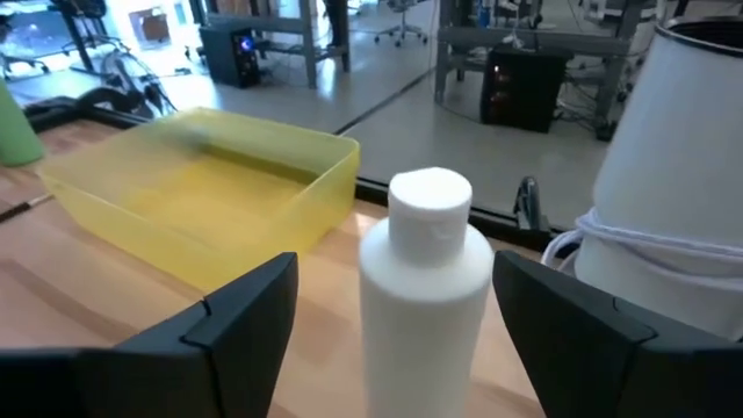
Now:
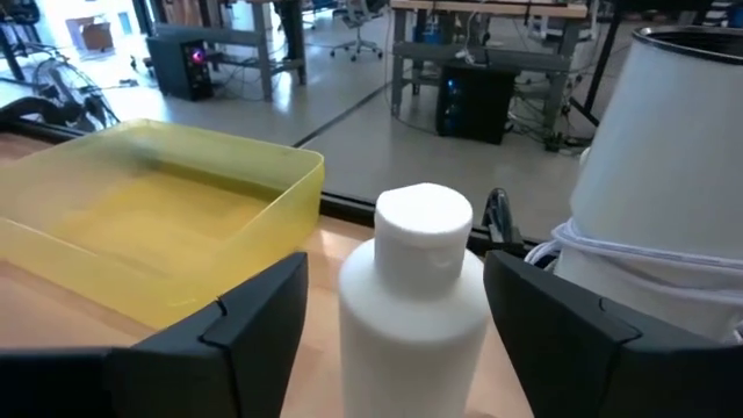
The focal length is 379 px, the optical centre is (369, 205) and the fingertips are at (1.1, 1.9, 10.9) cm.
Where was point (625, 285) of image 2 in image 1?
[641, 272]
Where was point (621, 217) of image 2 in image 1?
[641, 207]
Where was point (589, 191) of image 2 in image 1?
[611, 181]
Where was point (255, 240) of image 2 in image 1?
[296, 220]
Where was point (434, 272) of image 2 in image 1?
[438, 243]
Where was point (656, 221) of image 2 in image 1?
[671, 210]
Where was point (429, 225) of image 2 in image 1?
[432, 202]
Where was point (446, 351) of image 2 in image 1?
[448, 310]
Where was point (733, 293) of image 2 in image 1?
[740, 280]
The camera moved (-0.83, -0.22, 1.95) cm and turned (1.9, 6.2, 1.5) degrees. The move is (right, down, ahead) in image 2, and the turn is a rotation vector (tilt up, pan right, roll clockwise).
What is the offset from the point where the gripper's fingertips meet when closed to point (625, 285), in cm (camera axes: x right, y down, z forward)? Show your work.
Same point in image 1: (641, 272)
Lens distortion: small
Without the rotation = (641, 272) rotated by (-1.9, -6.2, -1.5) degrees = (586, 274)
Shift in x = 586 - 625 = -39 px
Pixels from centre = 586 - 369 = 217 px
Depth = (focal length * move right - pixels from centre * move ahead) / shift = (379 * (-0.83) - 217 * 1.95) / (-39) = (-314.57 - 423.15) / (-39) = -737.72 / (-39) = 18.9 cm
Right of the camera = (x - centre x) * depth / focal length = (625 - 369) * 18.9 / 379 = 12.8 cm
Down from the camera = (y - centre y) * depth / focal length = (285 - 205) * 18.9 / 379 = 4.0 cm
Offset = (right, down, depth) - fingertips = (12.8, 4.0, 18.9) - (1.1, 1.9, 10.9) = (11.7, 2.1, 8.0) cm
Would closing now pinch that exact spot? no
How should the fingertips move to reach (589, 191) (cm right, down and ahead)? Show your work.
Same point in image 1: (611, 181)
Lens distortion: small
Without the rotation = (611, 181) rotated by (-1.9, -6.2, -1.5) degrees = (556, 189)
Shift in x = 556 - 589 = -33 px
Pixels from centre = 556 - 369 = 187 px
Depth = (focal length * move right - pixels from centre * move ahead) / shift = (379 * (-0.83) - 187 * 1.95) / (-33) = (-314.57 - 364.65) / (-33) = -679.22 / (-33) = 20.6 cm
Right of the camera = (x - centre x) * depth / focal length = (589 - 369) * 20.6 / 379 = 12.0 cm
Down from the camera = (y - centre y) * depth / focal length = (191 - 205) * 20.6 / 379 = -0.8 cm
Offset = (right, down, depth) - fingertips = (12.0, -0.8, 20.6) - (1.1, 1.9, 10.9) = (10.9, -2.7, 9.7) cm
Would closing now pinch that exact spot? no
